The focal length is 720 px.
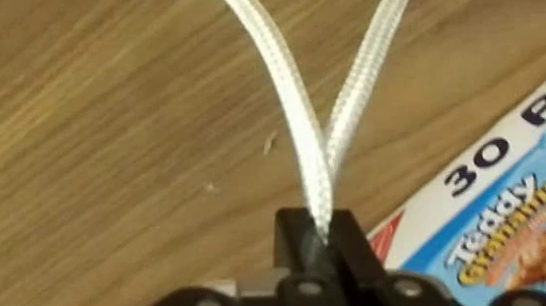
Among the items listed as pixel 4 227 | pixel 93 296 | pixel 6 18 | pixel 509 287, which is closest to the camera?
pixel 509 287

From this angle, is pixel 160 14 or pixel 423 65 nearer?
pixel 160 14

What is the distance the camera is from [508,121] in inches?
13.58

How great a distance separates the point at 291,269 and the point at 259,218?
21.7cm

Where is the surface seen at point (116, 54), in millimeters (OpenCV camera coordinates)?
(-69, -44, 315)

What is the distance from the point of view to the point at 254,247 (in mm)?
367

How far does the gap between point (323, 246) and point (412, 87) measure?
20.2 cm

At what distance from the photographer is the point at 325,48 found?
12.90 inches

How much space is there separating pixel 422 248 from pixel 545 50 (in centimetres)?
10.6

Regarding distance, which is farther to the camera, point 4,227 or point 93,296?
point 93,296

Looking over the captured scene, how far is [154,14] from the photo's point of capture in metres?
0.31

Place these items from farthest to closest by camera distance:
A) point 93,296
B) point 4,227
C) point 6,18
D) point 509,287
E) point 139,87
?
point 93,296
point 4,227
point 139,87
point 6,18
point 509,287

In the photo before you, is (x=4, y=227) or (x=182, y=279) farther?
(x=182, y=279)

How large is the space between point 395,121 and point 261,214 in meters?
0.08

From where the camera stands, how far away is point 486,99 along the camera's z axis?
1.148 ft

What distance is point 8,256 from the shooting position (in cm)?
35.0

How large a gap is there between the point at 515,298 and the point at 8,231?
27.5 cm

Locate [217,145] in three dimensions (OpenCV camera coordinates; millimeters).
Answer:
(-27, -4, 340)

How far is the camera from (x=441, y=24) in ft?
1.08

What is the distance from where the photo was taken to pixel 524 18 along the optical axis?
1.100 ft

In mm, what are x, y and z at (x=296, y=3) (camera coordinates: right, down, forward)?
(9, -65, 317)

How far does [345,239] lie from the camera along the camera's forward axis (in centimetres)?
15.5

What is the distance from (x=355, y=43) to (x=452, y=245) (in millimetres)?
97
